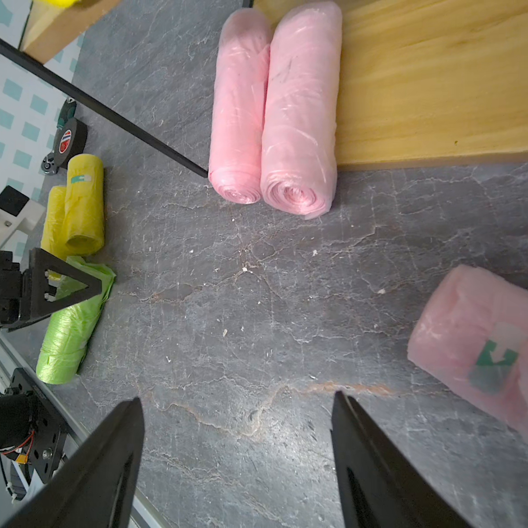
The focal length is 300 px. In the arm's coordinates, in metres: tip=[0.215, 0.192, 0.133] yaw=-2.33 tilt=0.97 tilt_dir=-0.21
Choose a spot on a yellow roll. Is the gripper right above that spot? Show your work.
Yellow roll: at (86, 209)
Spot straight below the gripper: (351, 393)
Gap right in the image ~ -0.320 m
Gap up in the image ~ 0.197 m
Image right, in the arm's axes = (cos(yaw), sin(yaw)) = (cos(-2.33), sin(-2.33)) = (-0.688, -0.725)
Image up, in the arm's axes = (-sin(yaw), cos(yaw)) = (0.725, -0.688)
Move = gap right * image right + gap up * image up = -0.320 * (-0.688, -0.725) + 0.197 * (0.725, -0.688) = (0.363, 0.096) m
New position = tip + move = (0.215, 0.192) + (0.363, 0.096) = (0.578, 0.288) m
Length of the move = sqrt(0.363**2 + 0.096**2) = 0.375 m
Lined up (within 0.02 m)? 0.375 >= 0.02, so no
